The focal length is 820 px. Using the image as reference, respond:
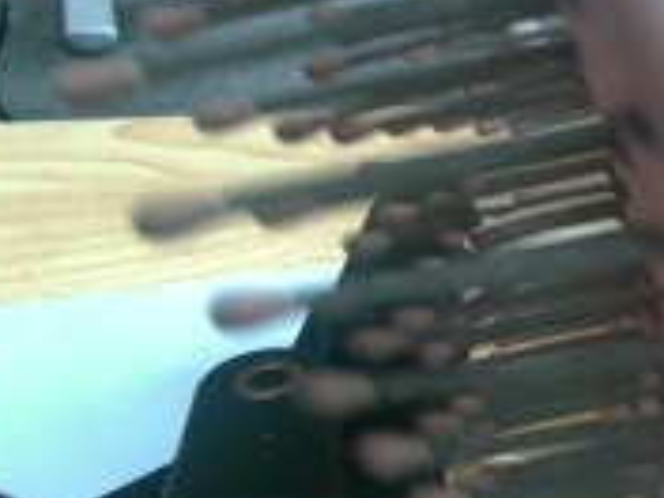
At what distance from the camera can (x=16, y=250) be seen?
0.928 feet

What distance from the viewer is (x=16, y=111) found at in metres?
1.195

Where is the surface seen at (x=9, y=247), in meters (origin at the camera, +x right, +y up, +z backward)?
(-0.098, 0.001, -0.283)

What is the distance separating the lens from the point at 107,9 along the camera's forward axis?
1.312m

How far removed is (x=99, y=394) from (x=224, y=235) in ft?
0.262

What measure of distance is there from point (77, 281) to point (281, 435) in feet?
0.707

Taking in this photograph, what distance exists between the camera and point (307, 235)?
0.982 feet

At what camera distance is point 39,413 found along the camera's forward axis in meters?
0.226

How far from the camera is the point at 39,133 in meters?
0.320

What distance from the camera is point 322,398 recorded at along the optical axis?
78 mm

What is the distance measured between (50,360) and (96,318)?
1.6 cm

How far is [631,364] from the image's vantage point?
0.063 metres

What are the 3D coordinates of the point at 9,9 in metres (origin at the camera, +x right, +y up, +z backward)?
(-0.466, 0.358, -1.330)

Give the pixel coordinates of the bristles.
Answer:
(465, 281)
